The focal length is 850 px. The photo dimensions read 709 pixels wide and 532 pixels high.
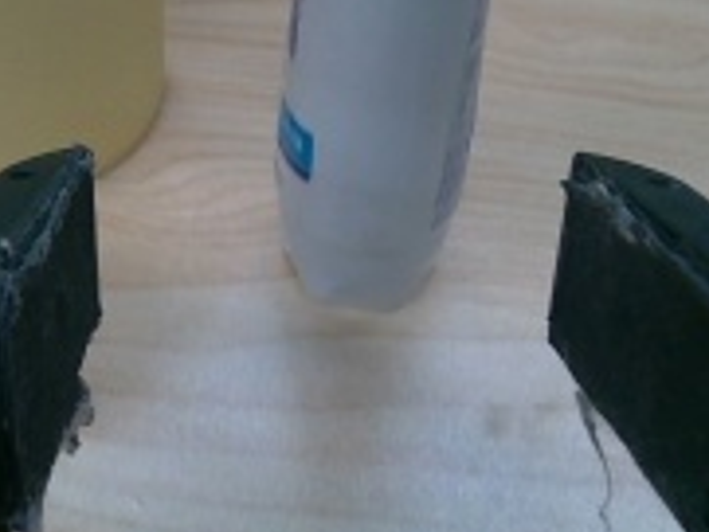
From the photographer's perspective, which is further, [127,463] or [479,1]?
[127,463]

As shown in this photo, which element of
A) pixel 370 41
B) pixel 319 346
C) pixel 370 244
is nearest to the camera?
pixel 370 41

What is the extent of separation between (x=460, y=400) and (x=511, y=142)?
7.4 cm

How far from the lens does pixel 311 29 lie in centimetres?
13.1

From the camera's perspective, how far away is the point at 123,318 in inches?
7.40

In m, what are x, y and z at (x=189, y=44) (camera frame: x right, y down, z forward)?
(-0.047, -0.064, 0.237)

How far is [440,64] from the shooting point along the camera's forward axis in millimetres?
131

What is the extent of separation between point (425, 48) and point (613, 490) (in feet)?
0.320

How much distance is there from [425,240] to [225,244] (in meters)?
0.053

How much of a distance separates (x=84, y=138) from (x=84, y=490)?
3.11 inches

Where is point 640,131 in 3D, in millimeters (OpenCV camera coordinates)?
(73, -36, 228)

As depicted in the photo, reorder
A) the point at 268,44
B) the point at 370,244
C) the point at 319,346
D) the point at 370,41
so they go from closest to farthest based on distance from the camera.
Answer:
the point at 370,41, the point at 370,244, the point at 319,346, the point at 268,44

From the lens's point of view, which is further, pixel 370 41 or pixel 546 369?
pixel 546 369

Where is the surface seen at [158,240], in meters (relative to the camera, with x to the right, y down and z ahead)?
(-0.047, -0.006, 0.200)

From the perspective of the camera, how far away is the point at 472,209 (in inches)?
8.28

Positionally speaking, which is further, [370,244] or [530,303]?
[530,303]

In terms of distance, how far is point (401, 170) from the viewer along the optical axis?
5.80 inches

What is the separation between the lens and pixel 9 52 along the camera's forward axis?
0.160 meters

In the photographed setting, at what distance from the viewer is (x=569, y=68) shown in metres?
0.239

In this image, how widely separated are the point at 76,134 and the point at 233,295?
0.170 feet

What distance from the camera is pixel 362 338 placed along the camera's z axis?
189 millimetres

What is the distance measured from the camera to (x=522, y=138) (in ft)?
0.733

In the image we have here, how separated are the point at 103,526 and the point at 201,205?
7.8 centimetres
